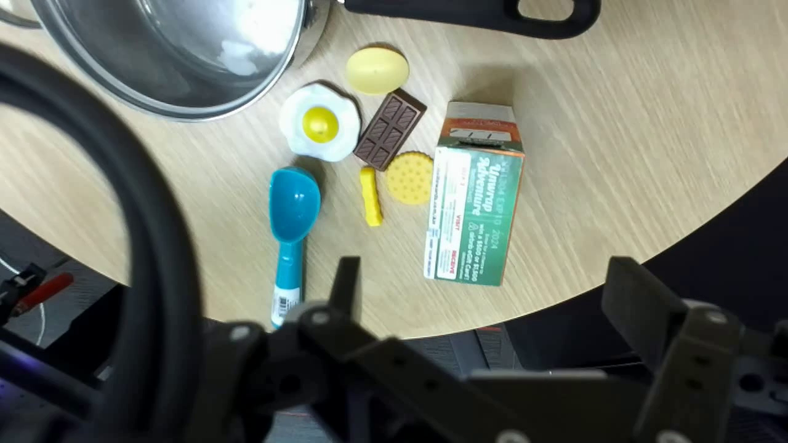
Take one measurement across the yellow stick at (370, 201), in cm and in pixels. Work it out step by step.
Actual span ≈ 5.4 cm
Opposite edges: (365, 167), (375, 226)
Span in pixels = √((375 − 365)² + (226 − 167)²) = 60 px
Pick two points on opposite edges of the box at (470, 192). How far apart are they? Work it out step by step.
Actual span ≈ 5.0 cm
Opposite edges: (430, 188), (517, 197)
Span in pixels = √((517 − 430)² + (197 − 188)²) = 87 px
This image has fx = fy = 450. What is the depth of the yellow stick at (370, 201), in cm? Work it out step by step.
Distance = focal length × actual span ÷ span in pixels = 450 × 5.4 ÷ 60 = 40.5 cm
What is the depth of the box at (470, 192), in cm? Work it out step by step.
Distance = focal length × actual span ÷ span in pixels = 450 × 5.0 ÷ 87 = 25.9 cm
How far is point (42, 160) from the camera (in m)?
0.433
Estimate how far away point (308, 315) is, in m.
0.115
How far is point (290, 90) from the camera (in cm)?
37.3
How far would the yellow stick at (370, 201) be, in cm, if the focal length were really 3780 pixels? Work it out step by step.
Distance = focal length × actual span ÷ span in pixels = 3780 × 5.4 ÷ 60 = 340.2 cm
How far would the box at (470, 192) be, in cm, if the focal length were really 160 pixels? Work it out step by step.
Distance = focal length × actual span ÷ span in pixels = 160 × 5.0 ÷ 87 = 9.2 cm
